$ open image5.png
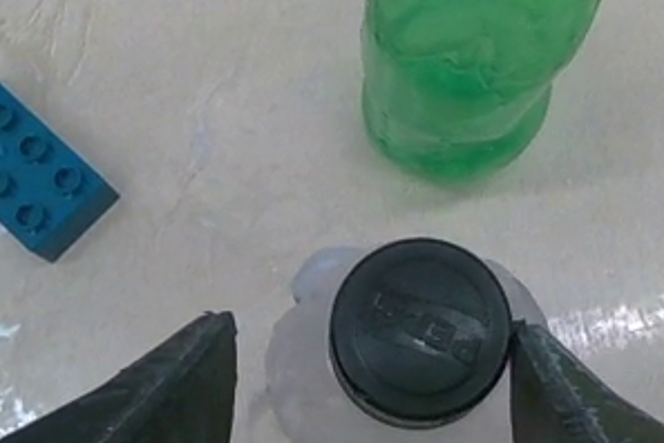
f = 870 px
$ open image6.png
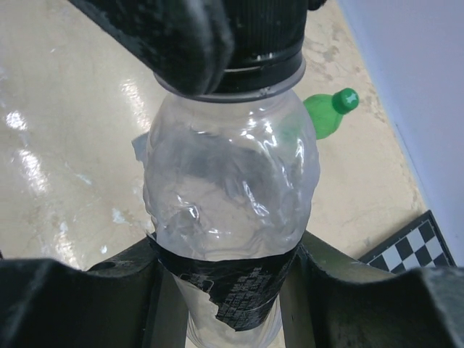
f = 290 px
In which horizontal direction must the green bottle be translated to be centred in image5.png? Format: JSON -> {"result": "left"}
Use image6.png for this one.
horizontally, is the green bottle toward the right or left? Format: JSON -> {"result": "right"}
